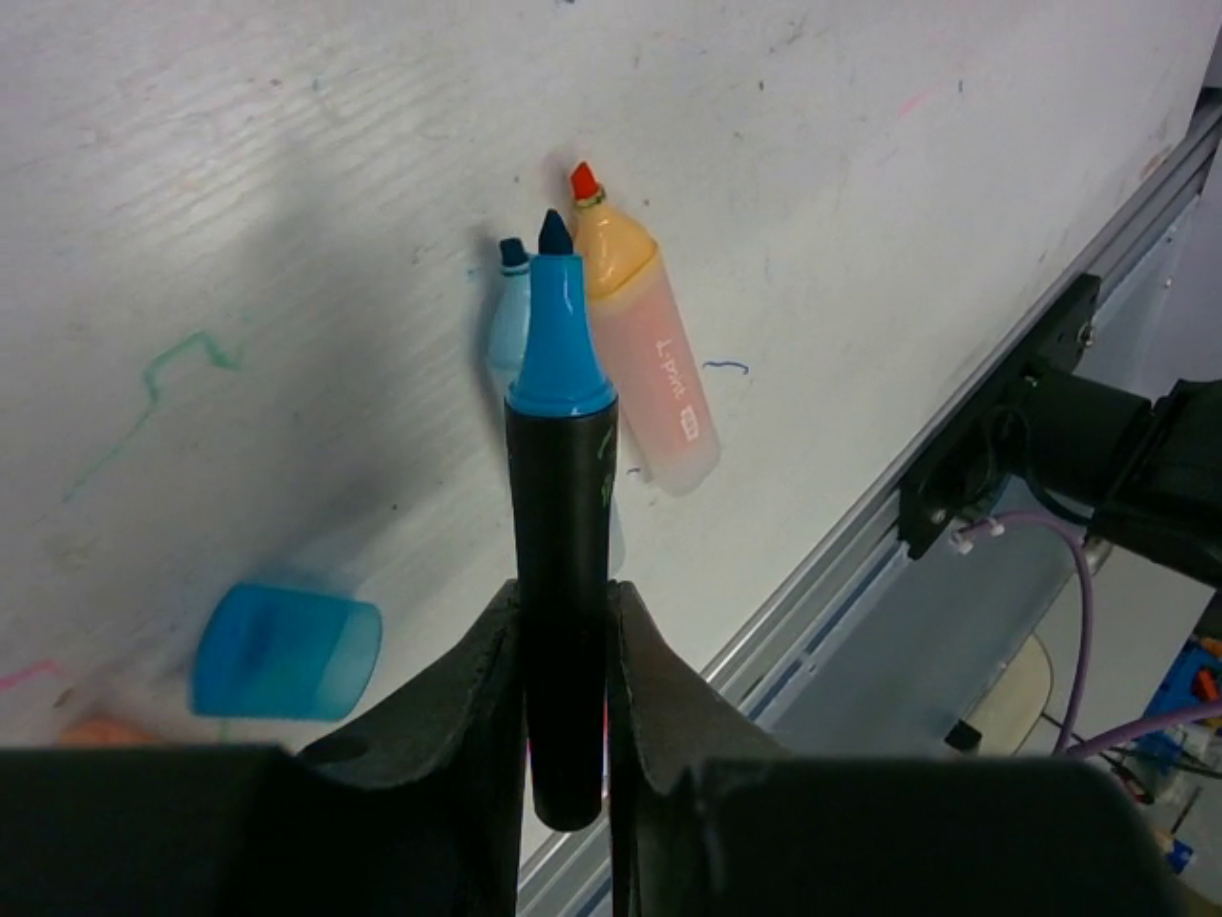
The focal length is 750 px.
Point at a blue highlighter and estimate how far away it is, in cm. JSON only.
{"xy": [562, 405], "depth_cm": 10.1}
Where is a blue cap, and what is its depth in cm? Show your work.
Location: (281, 654)
Endpoints: (202, 645), (372, 672)
Size in the image = sqrt((372 - 202)^2 + (672 - 645)^2) = 172 px
Real size ≈ 3.4 cm
Depth = focal length * real size / size in the image = 750 * 3.4 / 172 = 14.8 cm
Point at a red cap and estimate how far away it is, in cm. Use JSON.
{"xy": [583, 180], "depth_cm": 15.4}
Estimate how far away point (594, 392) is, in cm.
10.4
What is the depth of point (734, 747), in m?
0.071
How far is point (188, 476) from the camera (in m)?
0.131
